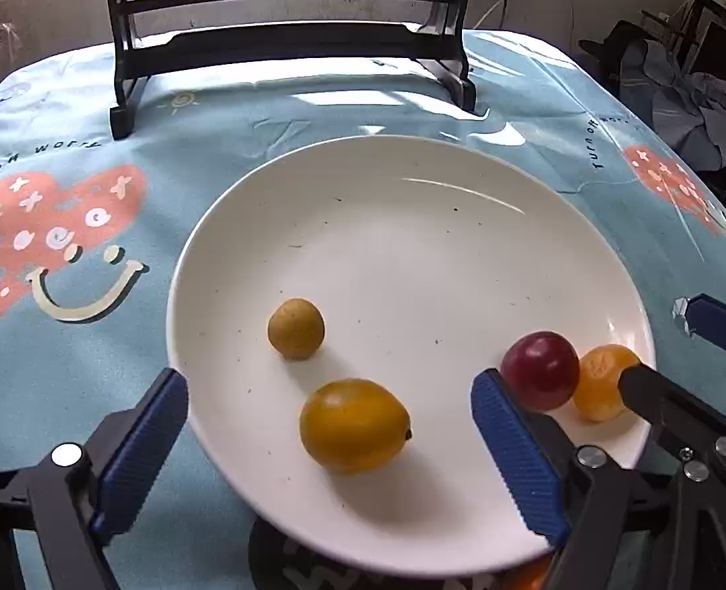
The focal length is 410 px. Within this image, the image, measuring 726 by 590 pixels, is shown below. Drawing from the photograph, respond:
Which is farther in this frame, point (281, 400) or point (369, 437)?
point (281, 400)

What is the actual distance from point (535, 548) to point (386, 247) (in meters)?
0.180

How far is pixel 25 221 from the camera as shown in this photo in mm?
208

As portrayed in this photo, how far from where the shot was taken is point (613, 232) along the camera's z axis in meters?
0.278

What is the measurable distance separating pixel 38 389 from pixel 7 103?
0.404 metres

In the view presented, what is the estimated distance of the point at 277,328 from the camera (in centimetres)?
18.0

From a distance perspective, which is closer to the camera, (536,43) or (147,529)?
(147,529)

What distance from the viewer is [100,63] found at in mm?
374

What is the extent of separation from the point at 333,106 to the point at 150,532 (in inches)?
13.56

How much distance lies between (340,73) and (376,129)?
11.6 cm

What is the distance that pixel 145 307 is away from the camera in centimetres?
19.9

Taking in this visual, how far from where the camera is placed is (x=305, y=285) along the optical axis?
0.716 feet

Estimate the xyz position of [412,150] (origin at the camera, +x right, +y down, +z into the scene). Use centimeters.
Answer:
(3.5, -9.8, 26.6)

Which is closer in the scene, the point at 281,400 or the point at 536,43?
the point at 281,400

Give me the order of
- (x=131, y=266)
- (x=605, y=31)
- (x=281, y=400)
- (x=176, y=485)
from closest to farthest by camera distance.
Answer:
(x=176, y=485) < (x=281, y=400) < (x=131, y=266) < (x=605, y=31)

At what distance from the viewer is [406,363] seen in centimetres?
19.9

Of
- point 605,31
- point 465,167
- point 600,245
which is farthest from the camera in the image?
point 605,31

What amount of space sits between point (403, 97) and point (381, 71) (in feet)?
0.224

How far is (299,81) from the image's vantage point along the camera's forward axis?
36.5 cm

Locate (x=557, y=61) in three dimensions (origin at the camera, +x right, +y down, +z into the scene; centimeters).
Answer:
(31.2, -35.2, 50.9)

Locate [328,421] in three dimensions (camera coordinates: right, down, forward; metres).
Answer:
(-0.012, 0.045, 0.142)

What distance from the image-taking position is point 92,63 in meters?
0.375

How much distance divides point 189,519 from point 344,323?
4.77 inches
